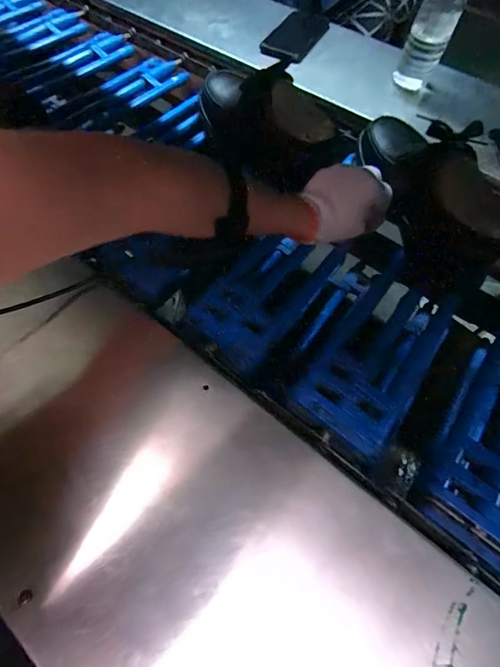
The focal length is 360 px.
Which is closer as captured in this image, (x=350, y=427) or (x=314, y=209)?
(x=350, y=427)

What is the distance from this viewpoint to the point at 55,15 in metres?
0.652

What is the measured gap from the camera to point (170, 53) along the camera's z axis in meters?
0.614

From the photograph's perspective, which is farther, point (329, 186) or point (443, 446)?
point (329, 186)

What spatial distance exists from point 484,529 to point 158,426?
1.365ft

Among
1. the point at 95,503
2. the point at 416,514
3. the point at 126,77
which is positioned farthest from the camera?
the point at 126,77

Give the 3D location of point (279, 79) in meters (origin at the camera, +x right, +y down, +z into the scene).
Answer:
(0.037, -0.328, 0.434)

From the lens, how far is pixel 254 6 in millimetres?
656

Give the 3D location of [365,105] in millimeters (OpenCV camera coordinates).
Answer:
(185, -370, 559)

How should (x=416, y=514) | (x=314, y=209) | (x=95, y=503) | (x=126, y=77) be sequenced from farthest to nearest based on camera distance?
(x=126, y=77), (x=95, y=503), (x=314, y=209), (x=416, y=514)

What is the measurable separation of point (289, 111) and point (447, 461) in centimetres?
44.3

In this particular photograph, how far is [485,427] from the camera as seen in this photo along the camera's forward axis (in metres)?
0.380

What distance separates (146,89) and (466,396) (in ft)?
2.160

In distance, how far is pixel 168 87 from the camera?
59.2 cm

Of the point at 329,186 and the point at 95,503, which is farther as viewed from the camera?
the point at 95,503

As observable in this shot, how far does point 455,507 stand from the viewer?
1.121 feet

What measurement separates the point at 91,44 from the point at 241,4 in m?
0.312

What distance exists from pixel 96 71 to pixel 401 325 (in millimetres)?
673

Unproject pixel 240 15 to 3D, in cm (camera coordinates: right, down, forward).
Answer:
(-1.9, -62.1, 64.1)

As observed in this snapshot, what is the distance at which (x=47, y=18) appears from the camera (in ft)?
2.134

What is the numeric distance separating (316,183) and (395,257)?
0.427 feet

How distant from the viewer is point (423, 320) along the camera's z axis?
16.71 inches

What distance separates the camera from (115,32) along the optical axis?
63.1 cm
